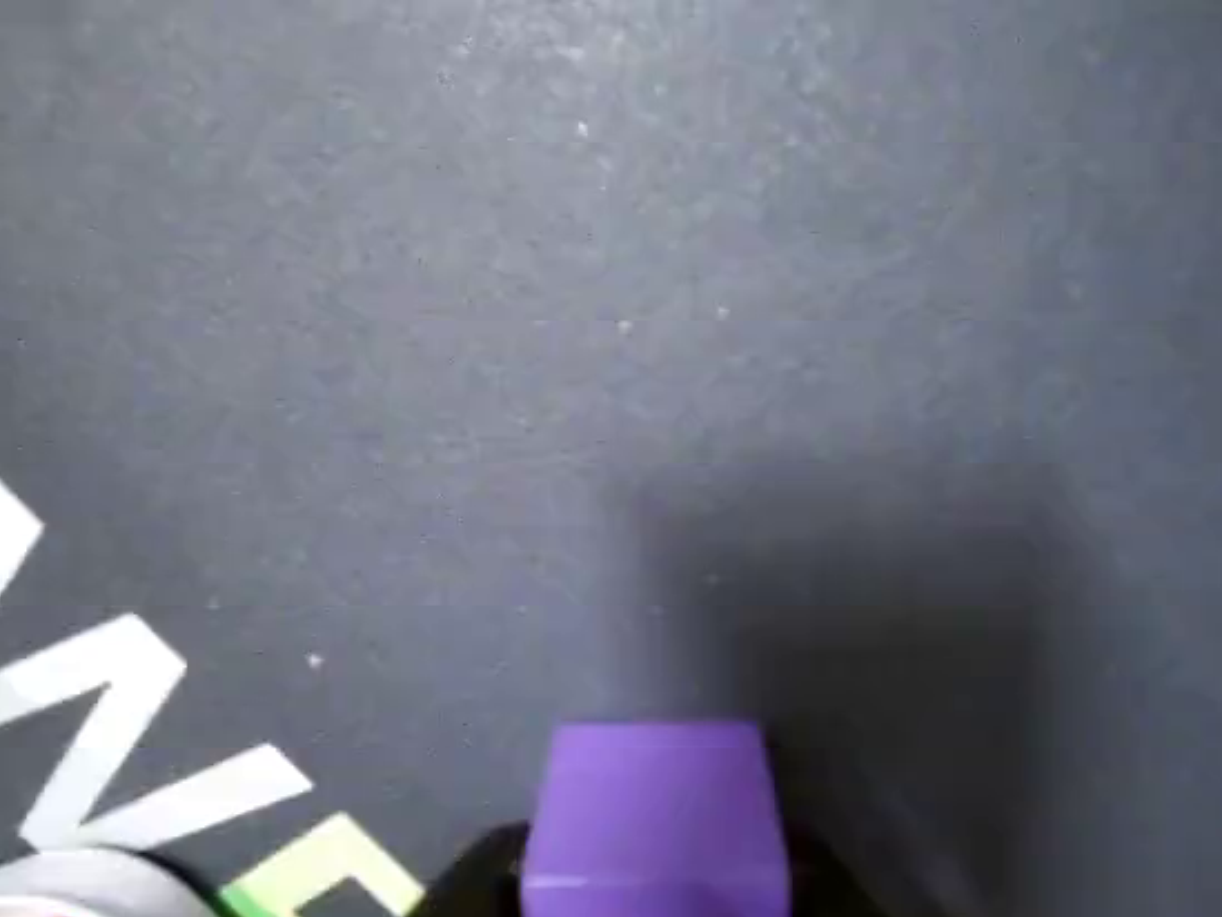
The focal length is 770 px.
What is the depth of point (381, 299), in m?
0.08
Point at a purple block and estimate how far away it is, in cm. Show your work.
Location: (655, 891)
Opposite edges: (524, 895), (789, 895)
Size in the image = 789 - 524 = 265 px
Physical size ≈ 2.5 cm
Depth = focal length · physical size / size in the image = 770 · 2.5 / 265 = 7.3 cm
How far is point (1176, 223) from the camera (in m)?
0.07
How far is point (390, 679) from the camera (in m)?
0.09
